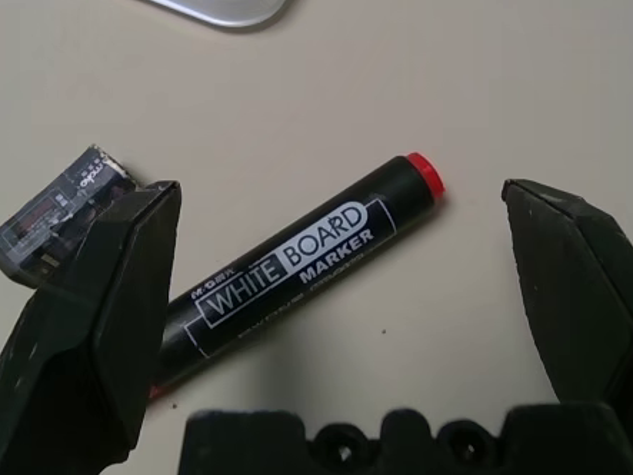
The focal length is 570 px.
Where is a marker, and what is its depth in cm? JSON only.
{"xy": [320, 246], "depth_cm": 14.7}
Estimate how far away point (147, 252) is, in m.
0.10
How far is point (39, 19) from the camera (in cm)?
20.3
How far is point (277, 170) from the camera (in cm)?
17.4
